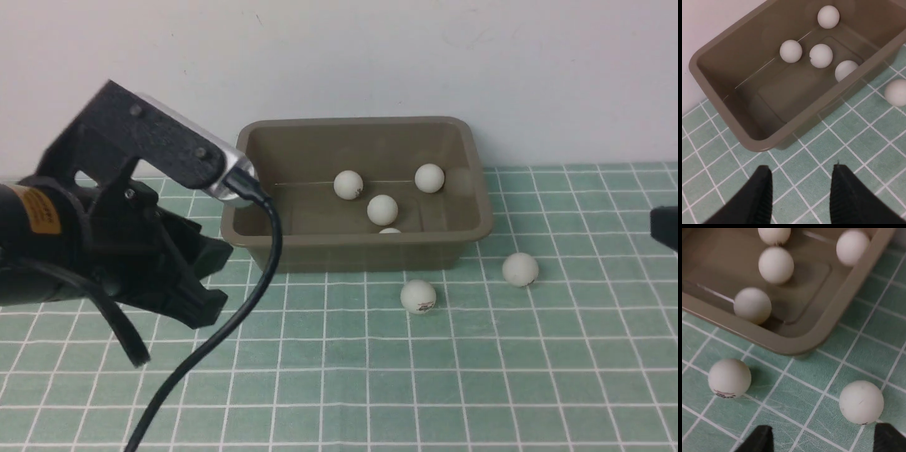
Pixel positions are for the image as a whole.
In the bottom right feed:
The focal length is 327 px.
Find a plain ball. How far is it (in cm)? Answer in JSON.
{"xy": [861, 402], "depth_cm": 25.7}
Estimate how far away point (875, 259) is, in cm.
24.4
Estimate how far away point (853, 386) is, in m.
0.263
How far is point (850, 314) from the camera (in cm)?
32.9
